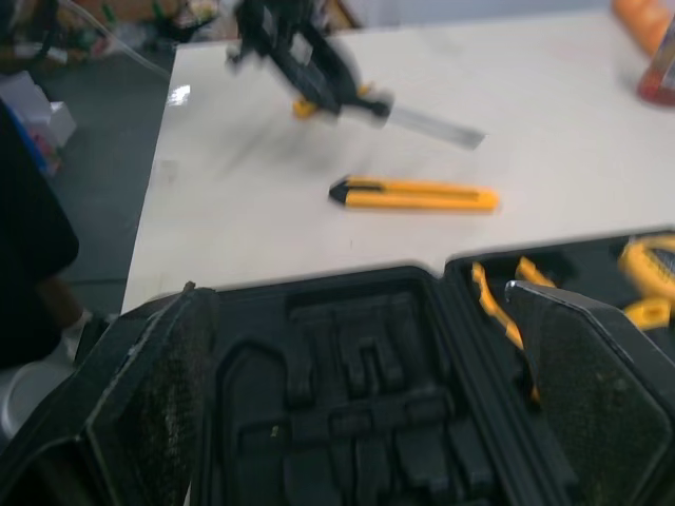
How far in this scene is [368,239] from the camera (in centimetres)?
31.9

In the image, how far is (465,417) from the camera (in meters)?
0.207

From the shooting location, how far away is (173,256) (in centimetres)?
31.8

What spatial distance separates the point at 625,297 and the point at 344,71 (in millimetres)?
252

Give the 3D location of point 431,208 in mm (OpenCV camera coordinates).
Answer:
(78, -37, 340)

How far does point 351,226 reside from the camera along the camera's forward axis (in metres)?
0.331

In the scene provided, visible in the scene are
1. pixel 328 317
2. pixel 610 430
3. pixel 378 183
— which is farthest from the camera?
pixel 378 183

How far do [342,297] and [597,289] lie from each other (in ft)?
0.518

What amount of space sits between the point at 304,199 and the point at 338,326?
0.141 metres

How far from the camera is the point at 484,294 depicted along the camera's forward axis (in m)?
0.248

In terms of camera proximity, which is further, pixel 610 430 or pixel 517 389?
pixel 517 389

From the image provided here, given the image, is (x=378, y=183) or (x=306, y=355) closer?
(x=306, y=355)

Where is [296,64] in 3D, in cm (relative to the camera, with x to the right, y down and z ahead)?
(-3.0, -14.0, 30.9)

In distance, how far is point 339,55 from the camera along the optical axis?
12.80 inches

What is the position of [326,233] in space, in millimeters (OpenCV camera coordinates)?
(-8, -15, 326)

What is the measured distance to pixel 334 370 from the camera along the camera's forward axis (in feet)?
0.766

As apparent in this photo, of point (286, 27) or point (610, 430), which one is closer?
point (610, 430)

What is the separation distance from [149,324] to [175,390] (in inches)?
0.48

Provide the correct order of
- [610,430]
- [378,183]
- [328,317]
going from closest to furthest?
[610,430]
[328,317]
[378,183]

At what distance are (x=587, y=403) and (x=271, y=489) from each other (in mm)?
170

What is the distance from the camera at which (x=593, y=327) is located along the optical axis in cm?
6.9

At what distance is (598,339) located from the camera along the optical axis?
67mm

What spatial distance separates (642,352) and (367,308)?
201mm
